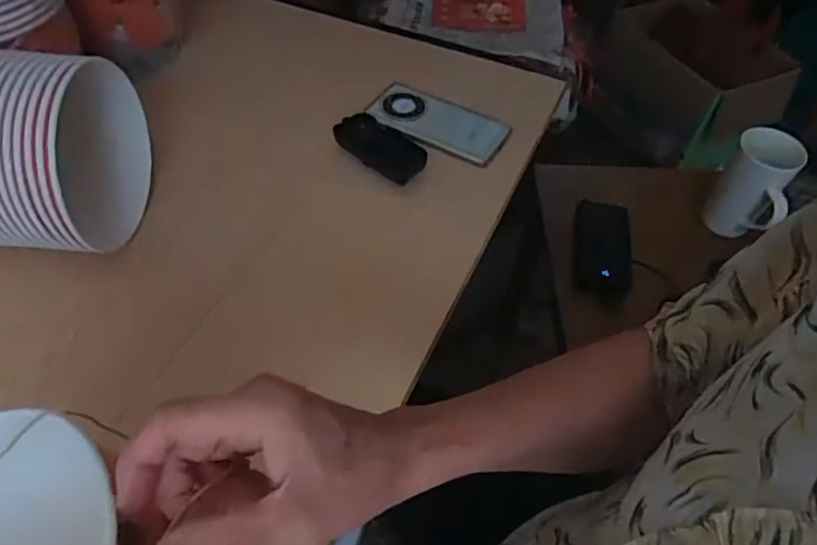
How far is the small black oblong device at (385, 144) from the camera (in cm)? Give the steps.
Opposite edges: (339, 121), (421, 171)
Real size ~ 10.6 cm
Size in pixels = sqrt((421 - 339)**2 + (171 - 121)**2) = 96 px
Focal length ~ 600 px
Distance from the camera = focal length * real size / size in pixels = 600 * 10.6 / 96 = 66.2 cm
